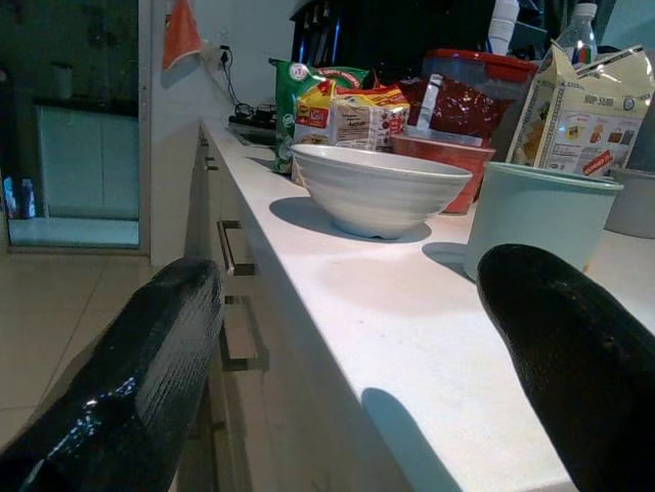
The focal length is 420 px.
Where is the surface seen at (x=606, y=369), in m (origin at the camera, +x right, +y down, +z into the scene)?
(0.043, 0.020, 0.063)

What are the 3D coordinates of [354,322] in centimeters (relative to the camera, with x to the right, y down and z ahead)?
(1.4, 4.1, 20.9)

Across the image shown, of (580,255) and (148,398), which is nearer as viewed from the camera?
(148,398)

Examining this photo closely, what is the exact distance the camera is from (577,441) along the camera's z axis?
0.232 feet

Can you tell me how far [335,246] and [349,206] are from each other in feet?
0.119

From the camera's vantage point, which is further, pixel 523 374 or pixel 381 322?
pixel 381 322

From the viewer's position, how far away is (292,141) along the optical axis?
1.997ft

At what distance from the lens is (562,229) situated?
24.8 cm

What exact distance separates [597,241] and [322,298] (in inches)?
7.04

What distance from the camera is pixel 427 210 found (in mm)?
335

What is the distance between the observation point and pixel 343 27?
2.179 feet

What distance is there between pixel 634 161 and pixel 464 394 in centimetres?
63.9

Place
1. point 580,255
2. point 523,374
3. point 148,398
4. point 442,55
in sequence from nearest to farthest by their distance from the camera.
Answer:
point 148,398 < point 523,374 < point 580,255 < point 442,55

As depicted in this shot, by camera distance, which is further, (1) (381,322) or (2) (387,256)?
(2) (387,256)

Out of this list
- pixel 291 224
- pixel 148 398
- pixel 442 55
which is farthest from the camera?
pixel 442 55

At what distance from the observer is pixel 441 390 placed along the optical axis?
0.163 m

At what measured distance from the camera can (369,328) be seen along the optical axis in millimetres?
205

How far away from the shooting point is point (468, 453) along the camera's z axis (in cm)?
13.2

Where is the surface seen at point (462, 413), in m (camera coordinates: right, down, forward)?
(0.050, 0.063, 0.151)

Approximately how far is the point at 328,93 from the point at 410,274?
12.38 inches

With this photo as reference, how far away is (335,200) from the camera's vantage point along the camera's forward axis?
1.118ft
